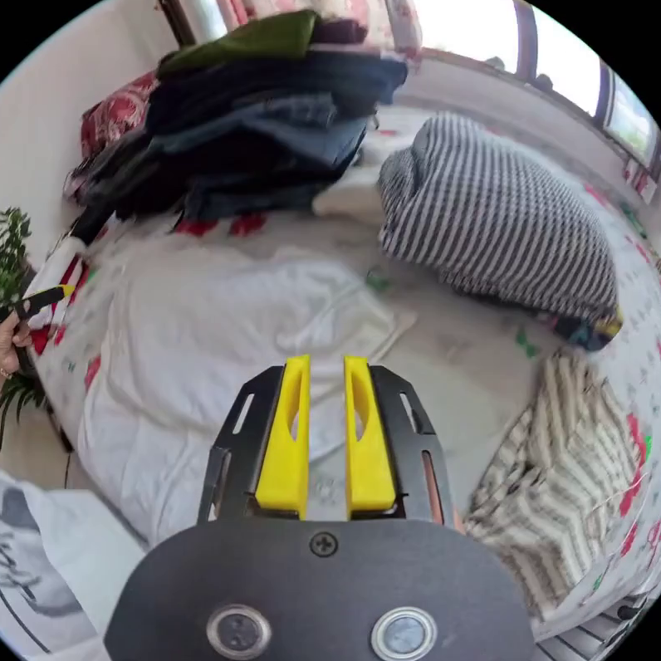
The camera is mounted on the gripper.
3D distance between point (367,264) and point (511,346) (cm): 25
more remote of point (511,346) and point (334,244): point (334,244)
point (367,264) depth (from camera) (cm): 37
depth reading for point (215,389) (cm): 28
